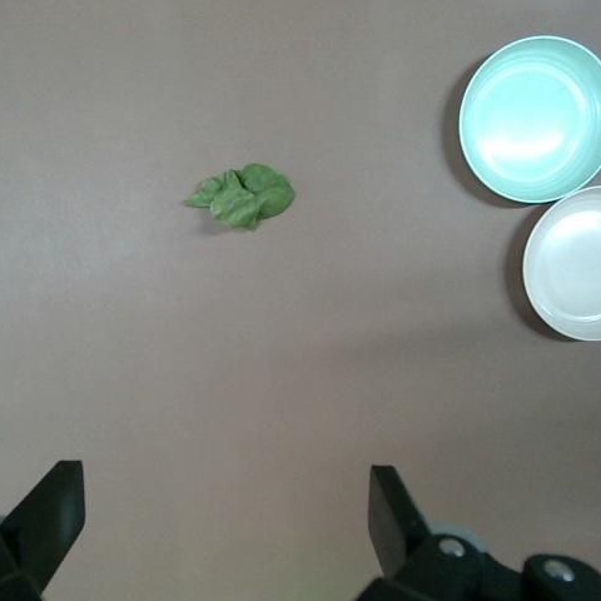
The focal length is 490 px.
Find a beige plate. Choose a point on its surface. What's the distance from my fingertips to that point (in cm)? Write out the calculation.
Where the fingertips would meet: at (227, 489), depth ≈ 16.4 cm
Beige plate: at (591, 262), depth ≈ 63.0 cm
Forward = object depth - fingertip depth = 63.0 - 16.4 = 46.6 cm
Right of the fingertips ≈ 44.7 cm
Down from the fingertips ≈ -11.9 cm
Distance = √(forward² + right² + down²) = √(46.6² + 44.7² + (-11.9)²) = 65.7 cm
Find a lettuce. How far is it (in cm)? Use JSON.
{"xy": [244, 195], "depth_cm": 58.8}
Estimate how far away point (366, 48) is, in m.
0.60
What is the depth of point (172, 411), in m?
0.66
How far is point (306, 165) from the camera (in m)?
0.62
